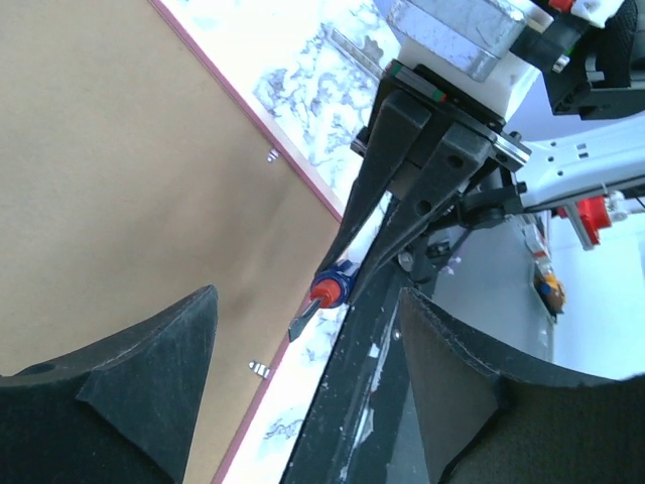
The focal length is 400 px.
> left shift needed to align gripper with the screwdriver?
no
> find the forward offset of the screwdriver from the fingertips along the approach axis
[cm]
3.6
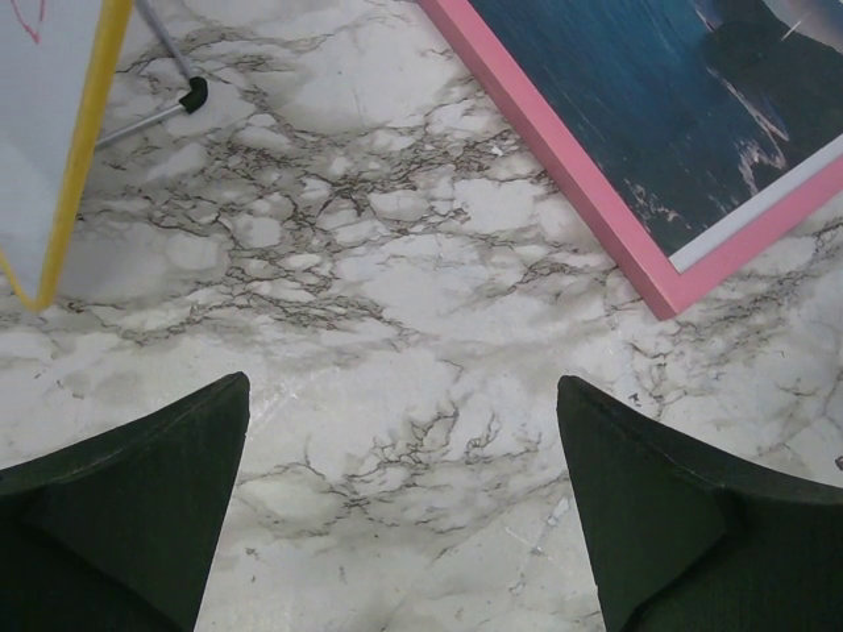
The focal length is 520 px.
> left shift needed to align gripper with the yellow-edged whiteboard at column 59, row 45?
yes
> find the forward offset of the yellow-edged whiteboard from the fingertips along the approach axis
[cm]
11.1
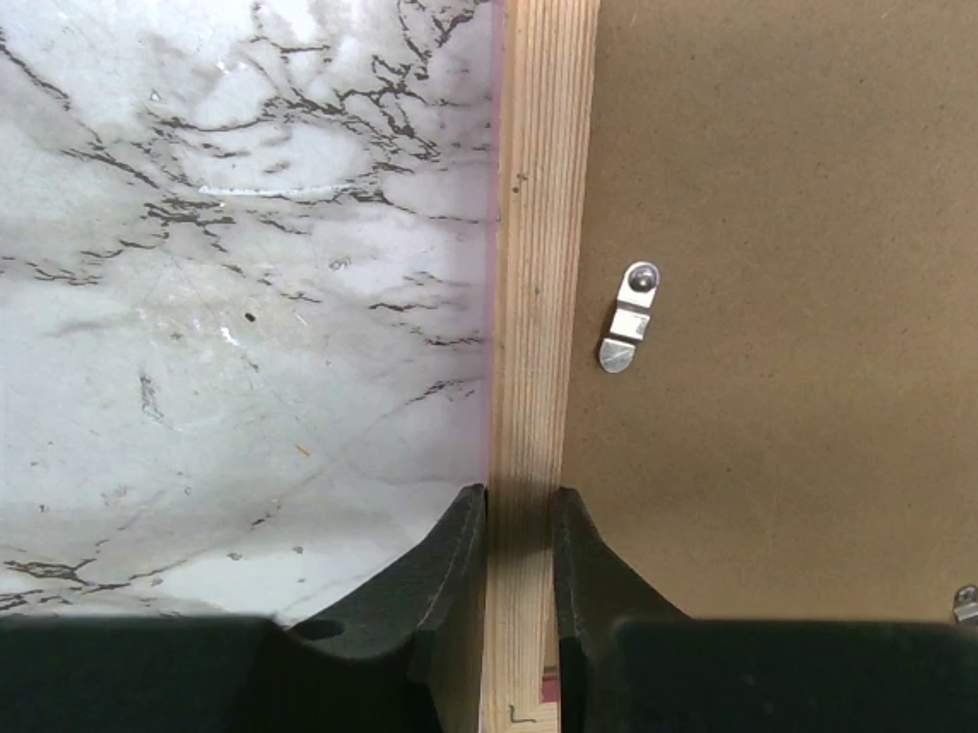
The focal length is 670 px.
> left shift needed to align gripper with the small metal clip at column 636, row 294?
no
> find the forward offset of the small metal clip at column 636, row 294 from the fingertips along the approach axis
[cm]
2.6
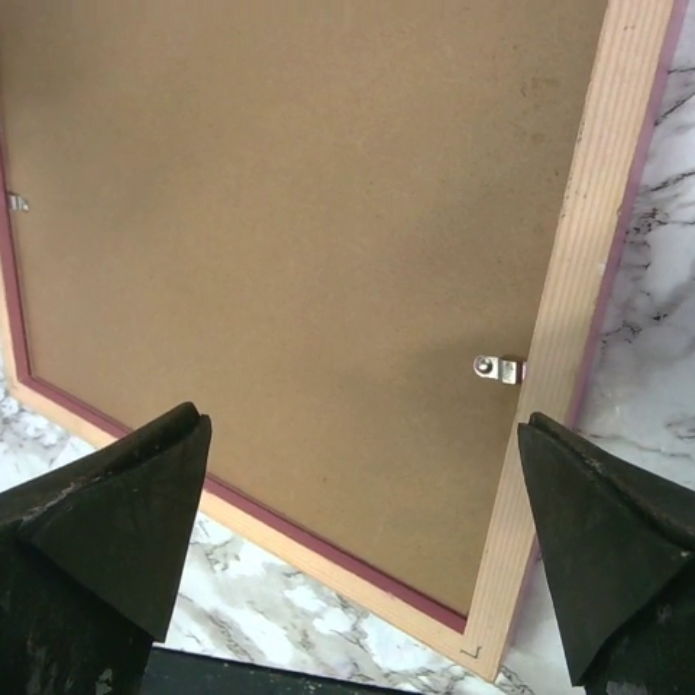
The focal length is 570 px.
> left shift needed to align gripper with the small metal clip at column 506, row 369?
no
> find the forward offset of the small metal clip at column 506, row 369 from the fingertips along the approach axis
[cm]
3.1
